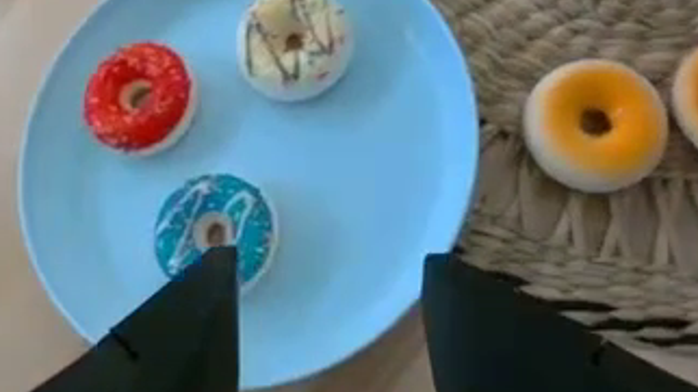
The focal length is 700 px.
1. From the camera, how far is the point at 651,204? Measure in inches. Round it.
11 in.
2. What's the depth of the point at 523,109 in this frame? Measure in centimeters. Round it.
29 cm.
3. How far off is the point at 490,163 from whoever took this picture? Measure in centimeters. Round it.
29 cm.
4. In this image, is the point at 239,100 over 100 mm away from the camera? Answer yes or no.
Yes.
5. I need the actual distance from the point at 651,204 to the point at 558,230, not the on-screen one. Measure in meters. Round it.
0.04 m.
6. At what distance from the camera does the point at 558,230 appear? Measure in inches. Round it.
11 in.
